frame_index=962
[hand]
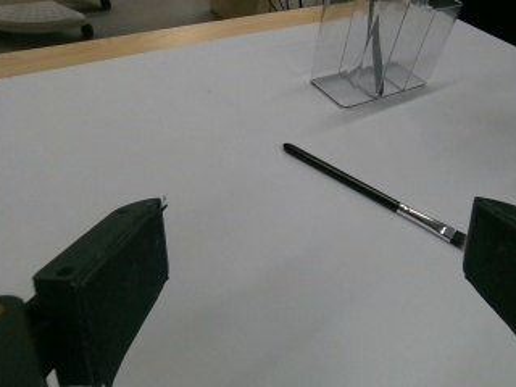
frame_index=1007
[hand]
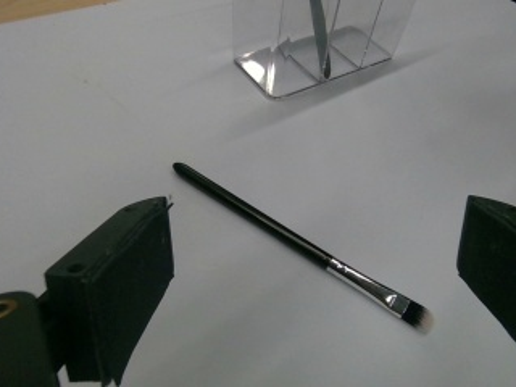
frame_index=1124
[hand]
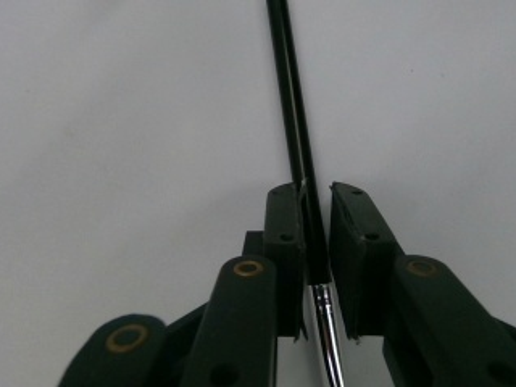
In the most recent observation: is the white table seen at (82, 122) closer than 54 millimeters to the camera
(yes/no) No.
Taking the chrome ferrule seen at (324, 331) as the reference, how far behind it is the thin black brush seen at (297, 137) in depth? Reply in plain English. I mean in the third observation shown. About 23 millimeters.
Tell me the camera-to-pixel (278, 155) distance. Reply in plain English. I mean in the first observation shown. It's 279 millimeters away.
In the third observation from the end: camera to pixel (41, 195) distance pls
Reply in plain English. Estimated at 237 millimeters.
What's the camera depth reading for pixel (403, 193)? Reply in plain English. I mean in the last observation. It's roughly 109 millimeters from the lens.
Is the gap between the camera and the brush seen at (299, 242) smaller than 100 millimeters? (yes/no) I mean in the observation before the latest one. No.
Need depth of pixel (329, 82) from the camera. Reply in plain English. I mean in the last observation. Approximately 117 millimeters.
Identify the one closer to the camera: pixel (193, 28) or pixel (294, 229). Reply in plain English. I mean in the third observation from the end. Should be pixel (294, 229).
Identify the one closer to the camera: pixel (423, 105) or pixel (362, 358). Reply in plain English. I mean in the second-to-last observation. Pixel (362, 358) is nearer the lens.
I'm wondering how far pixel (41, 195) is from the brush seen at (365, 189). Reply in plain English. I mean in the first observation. 222 millimeters or so.
